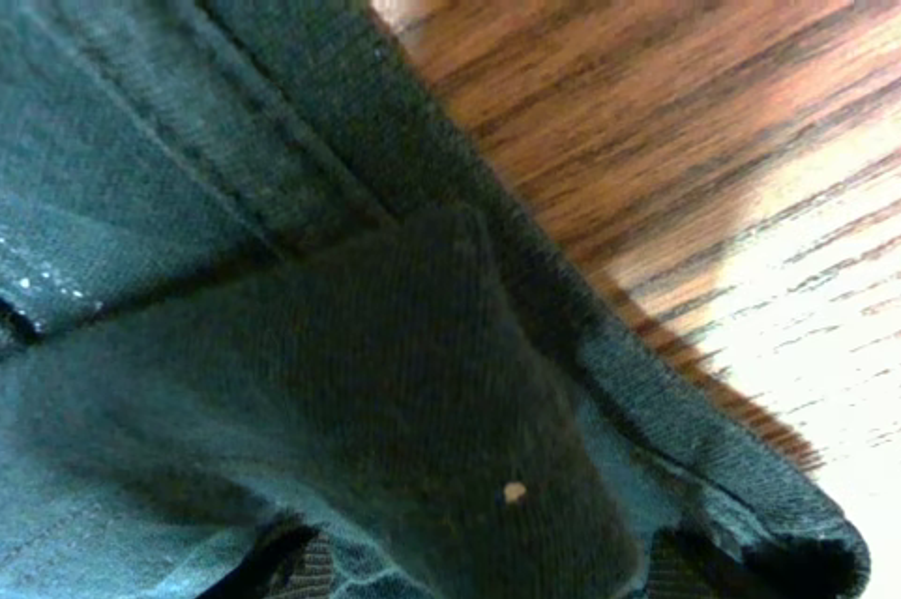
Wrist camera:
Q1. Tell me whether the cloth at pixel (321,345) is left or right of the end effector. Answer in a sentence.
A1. To bring the tool in line with the cloth, nudge it left.

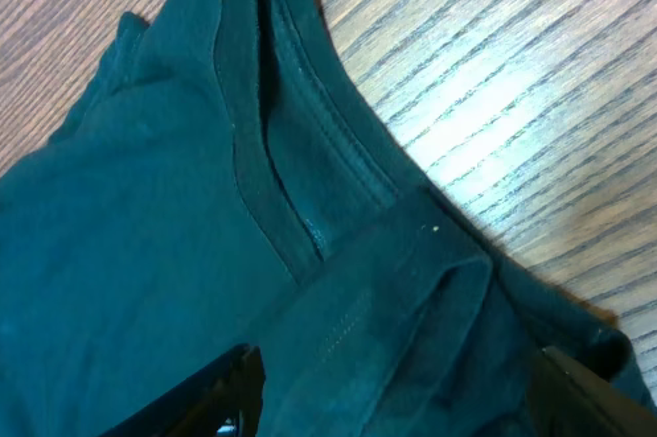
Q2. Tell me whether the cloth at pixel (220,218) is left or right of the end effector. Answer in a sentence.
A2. To bring the tool in line with the cloth, nudge it left.

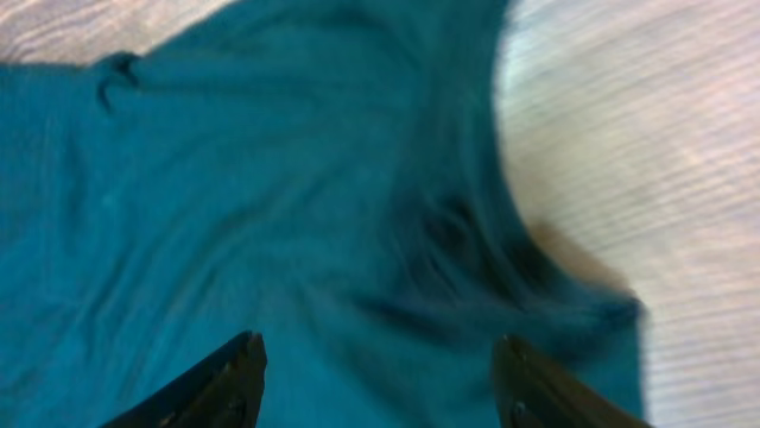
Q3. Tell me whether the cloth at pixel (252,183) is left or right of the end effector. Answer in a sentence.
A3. To bring the tool in line with the cloth, nudge it left.

